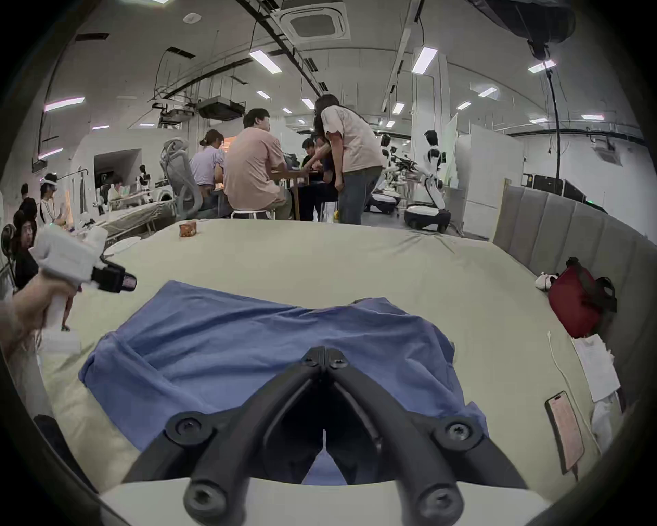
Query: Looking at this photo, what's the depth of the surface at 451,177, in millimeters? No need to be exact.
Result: 2439
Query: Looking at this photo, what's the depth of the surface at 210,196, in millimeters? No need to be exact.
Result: 1542
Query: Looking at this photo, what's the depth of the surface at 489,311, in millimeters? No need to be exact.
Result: 353
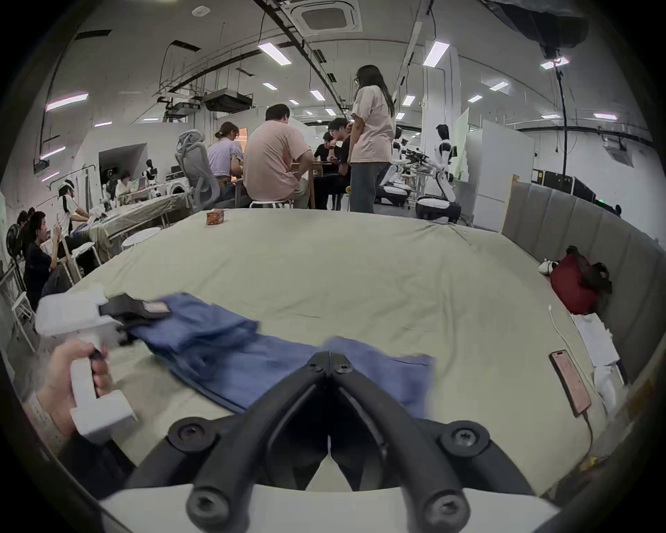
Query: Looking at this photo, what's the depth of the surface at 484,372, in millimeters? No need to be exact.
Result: 225
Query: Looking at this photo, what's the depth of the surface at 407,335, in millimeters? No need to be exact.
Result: 314
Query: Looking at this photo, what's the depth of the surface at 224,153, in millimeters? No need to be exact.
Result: 1475
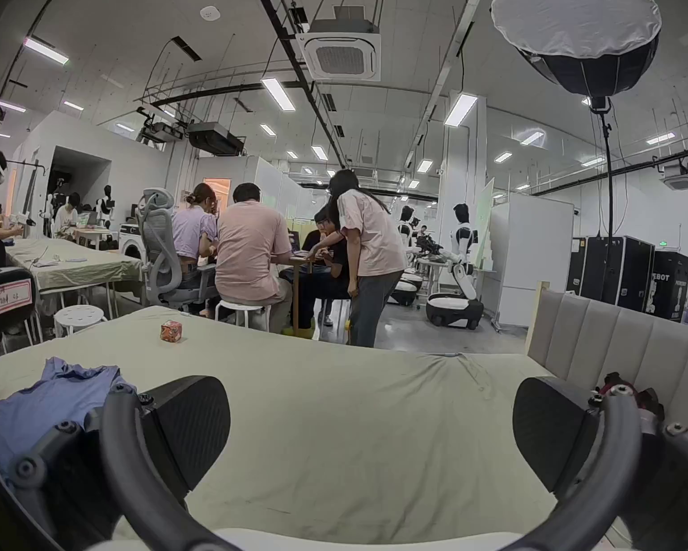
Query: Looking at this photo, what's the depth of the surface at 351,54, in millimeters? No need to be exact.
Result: 2420
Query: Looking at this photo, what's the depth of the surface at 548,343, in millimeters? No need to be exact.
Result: 825
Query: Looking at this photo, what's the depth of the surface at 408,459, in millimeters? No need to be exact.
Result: 473
